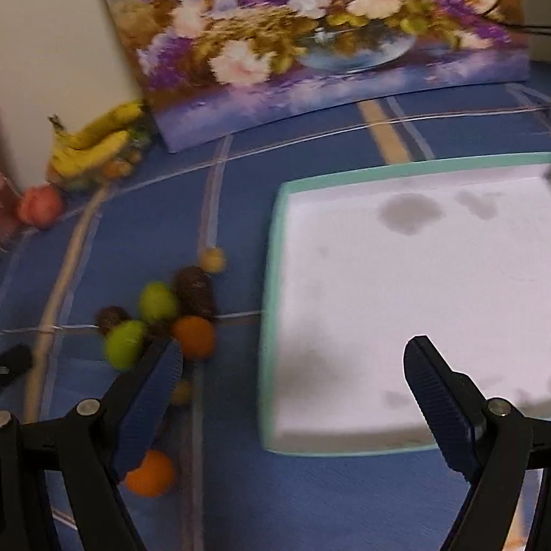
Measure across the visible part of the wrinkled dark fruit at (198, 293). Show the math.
Actual size ≈ 3.1 cm
Edge pixels: (177, 298), (213, 291)
Apparent size = sqrt((213 - 177)^2 + (298 - 291)^2) = 37 px
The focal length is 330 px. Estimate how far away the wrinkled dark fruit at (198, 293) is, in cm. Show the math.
Distance = focal length * actual size / apparent size = 330 * 3.1 / 37 = 27.6 cm
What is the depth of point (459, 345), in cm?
20.0
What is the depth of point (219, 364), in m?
0.24
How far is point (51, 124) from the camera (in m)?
0.47
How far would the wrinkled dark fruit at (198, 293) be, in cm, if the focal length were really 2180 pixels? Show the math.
Distance = focal length * actual size / apparent size = 2180 * 3.1 / 37 = 182.6 cm
